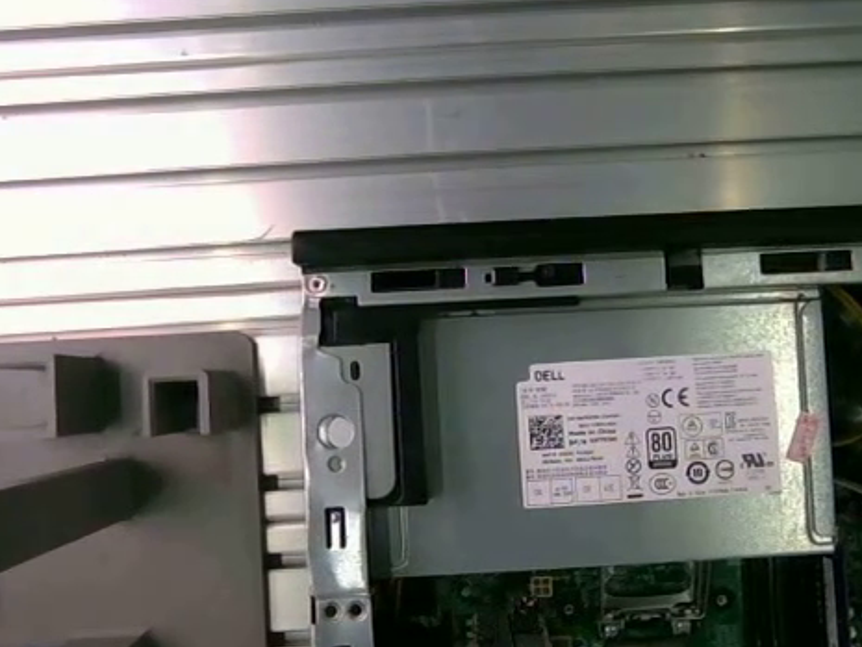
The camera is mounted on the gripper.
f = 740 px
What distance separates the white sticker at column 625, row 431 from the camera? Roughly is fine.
22 cm.

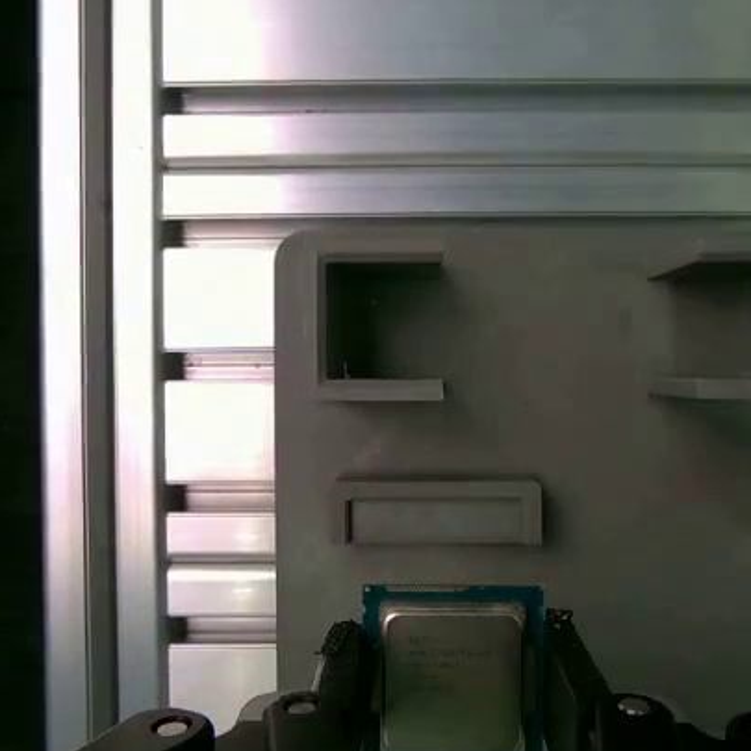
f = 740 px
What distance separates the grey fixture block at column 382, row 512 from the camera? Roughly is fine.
21 cm.

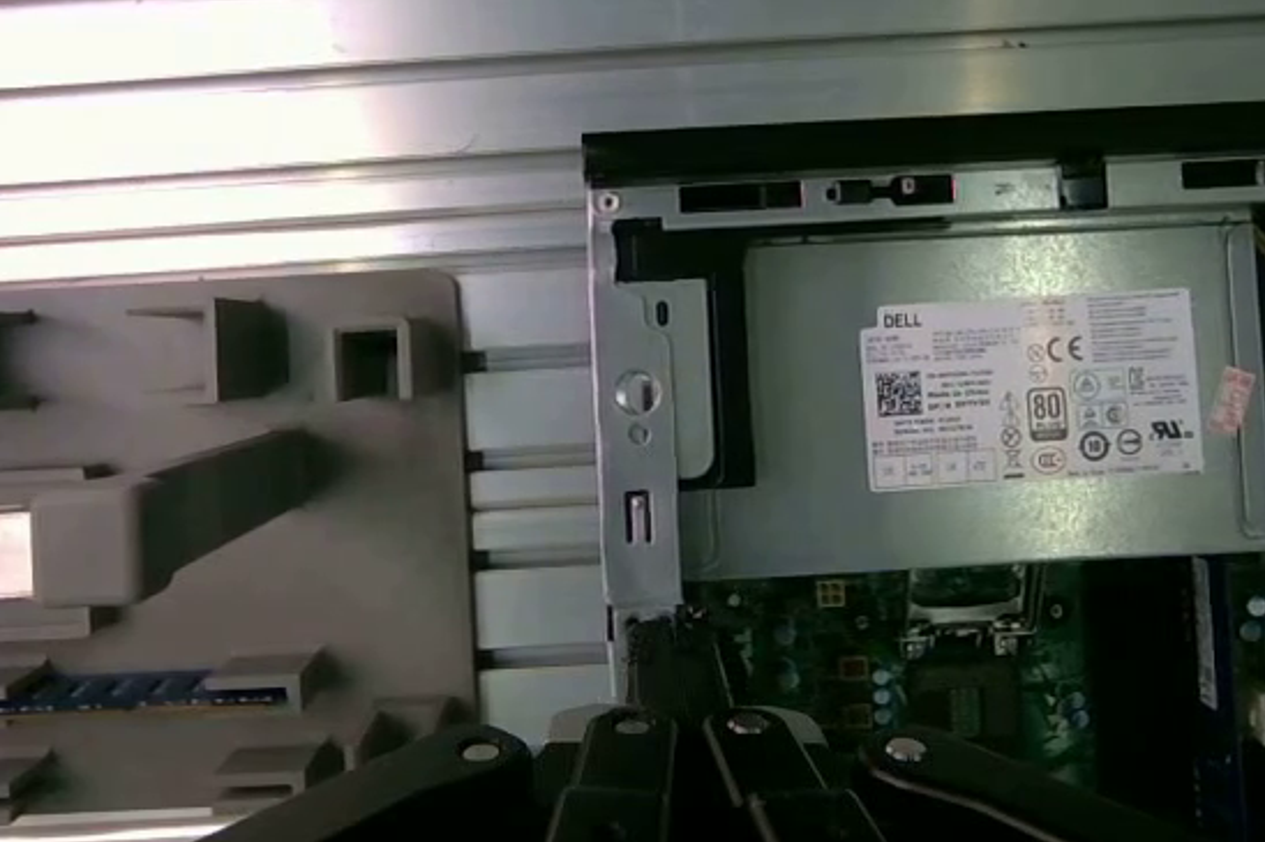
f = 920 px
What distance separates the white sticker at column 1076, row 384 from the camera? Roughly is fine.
21 cm.

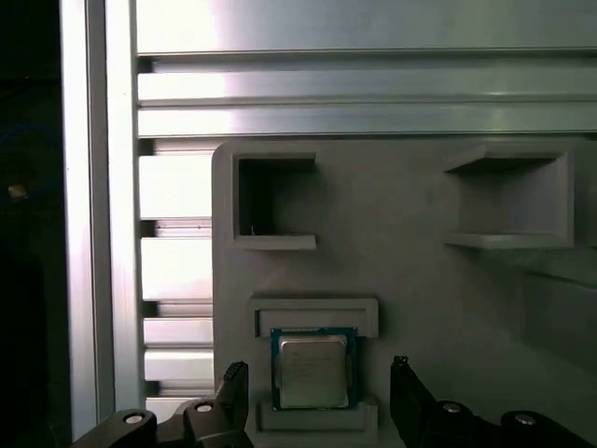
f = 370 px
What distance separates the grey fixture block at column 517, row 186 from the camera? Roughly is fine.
16 cm.

